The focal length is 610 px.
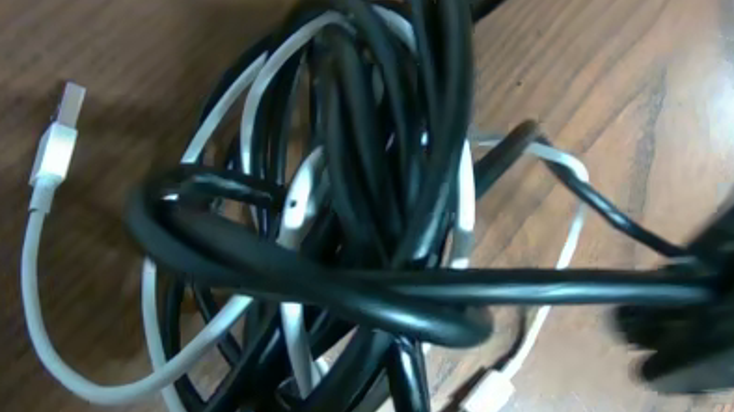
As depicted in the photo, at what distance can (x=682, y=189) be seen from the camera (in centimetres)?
24.5

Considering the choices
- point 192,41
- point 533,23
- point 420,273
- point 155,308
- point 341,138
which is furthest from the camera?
point 533,23

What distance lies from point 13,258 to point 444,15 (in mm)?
129

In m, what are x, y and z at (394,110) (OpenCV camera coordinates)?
(0.004, -0.014, 0.093)

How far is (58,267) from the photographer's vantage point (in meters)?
0.164

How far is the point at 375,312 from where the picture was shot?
2.71 inches

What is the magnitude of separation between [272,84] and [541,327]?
130 millimetres

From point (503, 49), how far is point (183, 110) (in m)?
0.119

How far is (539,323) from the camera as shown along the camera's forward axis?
8.14 inches

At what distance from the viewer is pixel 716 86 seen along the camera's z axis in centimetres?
26.6

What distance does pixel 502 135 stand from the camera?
0.714 feet

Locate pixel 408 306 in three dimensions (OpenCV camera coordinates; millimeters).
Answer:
(5, 12, 69)

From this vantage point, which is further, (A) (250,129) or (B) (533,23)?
(B) (533,23)

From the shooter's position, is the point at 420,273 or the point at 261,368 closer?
the point at 420,273

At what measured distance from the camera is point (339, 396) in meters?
0.086

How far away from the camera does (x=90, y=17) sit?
182mm

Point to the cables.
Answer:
[380,137]

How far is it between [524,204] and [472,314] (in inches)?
5.99
